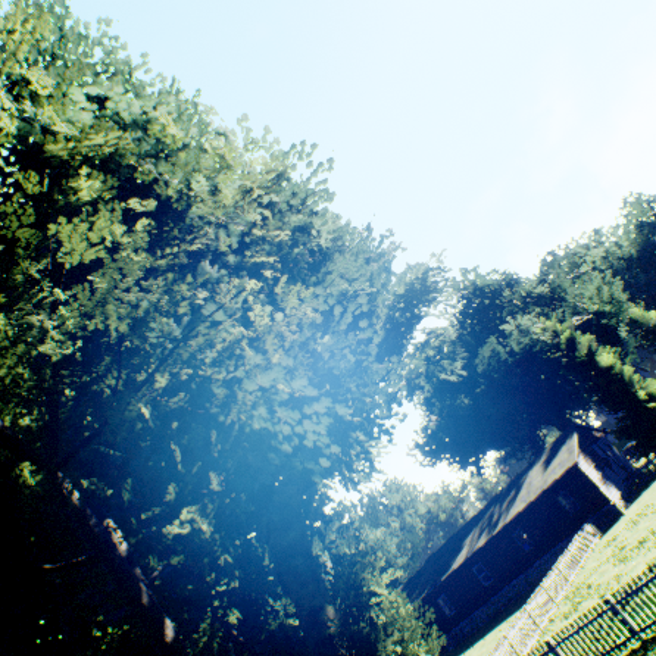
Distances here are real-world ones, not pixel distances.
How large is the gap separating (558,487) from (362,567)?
67.1 feet

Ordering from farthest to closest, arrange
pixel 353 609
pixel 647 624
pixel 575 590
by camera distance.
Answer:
pixel 575 590, pixel 353 609, pixel 647 624

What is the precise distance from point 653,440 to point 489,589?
18.4 m

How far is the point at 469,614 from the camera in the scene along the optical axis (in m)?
39.6

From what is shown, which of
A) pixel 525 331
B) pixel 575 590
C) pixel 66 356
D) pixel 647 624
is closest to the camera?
pixel 66 356

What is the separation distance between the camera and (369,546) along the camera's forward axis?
67504mm

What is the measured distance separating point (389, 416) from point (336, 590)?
799cm

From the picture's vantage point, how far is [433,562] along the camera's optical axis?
149 feet

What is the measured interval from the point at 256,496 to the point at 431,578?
30125 millimetres

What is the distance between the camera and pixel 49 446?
1134cm

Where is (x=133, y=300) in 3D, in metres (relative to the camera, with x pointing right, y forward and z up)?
(-3.72, 9.59, 0.56)

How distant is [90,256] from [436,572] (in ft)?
142

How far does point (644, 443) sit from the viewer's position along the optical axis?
1475 inches

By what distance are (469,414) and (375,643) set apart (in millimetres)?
33210

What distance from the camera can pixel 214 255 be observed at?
24799mm

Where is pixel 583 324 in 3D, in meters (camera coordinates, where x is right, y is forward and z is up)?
(31.08, 54.16, 0.48)

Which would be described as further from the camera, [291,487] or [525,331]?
[525,331]

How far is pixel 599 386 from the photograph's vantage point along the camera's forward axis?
41.3 metres

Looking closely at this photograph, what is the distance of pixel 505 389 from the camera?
48373 millimetres

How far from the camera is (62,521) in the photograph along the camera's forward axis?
22.5 meters

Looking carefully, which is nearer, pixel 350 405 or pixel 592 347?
pixel 350 405

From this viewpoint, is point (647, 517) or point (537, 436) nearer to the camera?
point (647, 517)

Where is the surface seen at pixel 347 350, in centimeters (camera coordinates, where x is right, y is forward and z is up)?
(110, 2292, -106)
